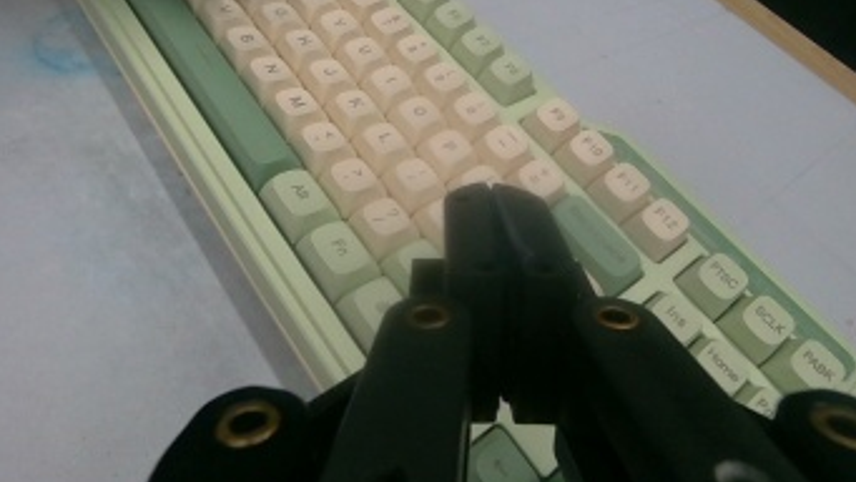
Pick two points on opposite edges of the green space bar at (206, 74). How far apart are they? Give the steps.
Actual span ≈ 1.7 cm
Endpoints: (187, 88), (227, 61)
Span in the image = √((227 - 187)² + (88 - 61)²) = 48 px
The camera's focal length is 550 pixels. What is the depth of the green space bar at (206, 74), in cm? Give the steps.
Depth = focal length × actual span / span in the image = 550 × 1.7 / 48 = 19.5 cm
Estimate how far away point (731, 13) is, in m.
0.396
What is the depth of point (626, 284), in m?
0.181
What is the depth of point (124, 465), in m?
0.142
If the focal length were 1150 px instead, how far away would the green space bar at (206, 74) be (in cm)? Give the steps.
Depth = focal length × actual span / span in the image = 1150 × 1.7 / 48 = 40.7 cm
